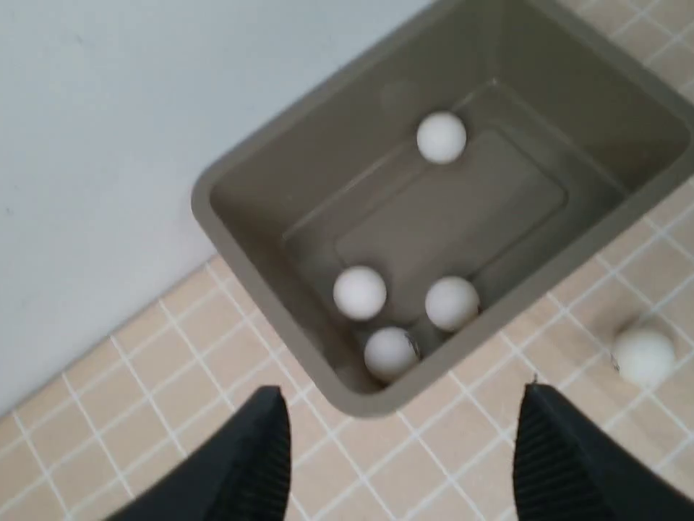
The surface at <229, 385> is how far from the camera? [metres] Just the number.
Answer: 0.509
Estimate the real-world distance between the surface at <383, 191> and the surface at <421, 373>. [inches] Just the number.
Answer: 7.9
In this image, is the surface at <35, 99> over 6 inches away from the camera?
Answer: yes
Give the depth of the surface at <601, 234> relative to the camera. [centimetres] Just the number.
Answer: 39.5
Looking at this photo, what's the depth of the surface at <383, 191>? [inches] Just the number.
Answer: 21.5
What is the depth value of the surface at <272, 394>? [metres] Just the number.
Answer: 0.109
